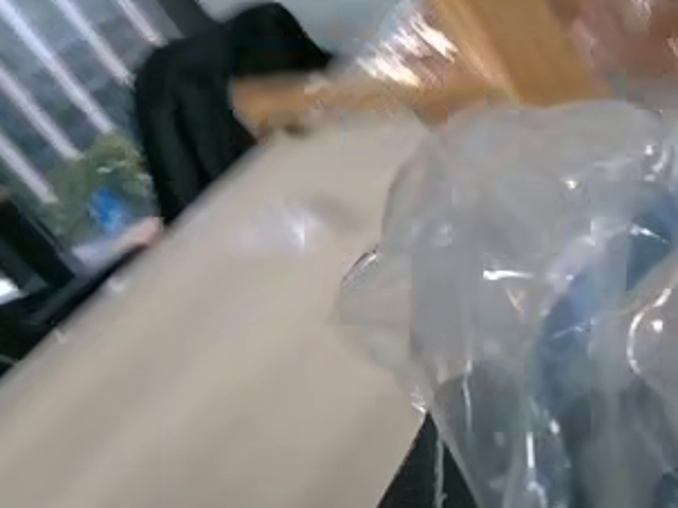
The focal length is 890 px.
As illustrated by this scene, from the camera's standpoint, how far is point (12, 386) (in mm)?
716

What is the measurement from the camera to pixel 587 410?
6.6cm

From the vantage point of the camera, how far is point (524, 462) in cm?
6.7

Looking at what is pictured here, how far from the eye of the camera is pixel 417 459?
73 mm
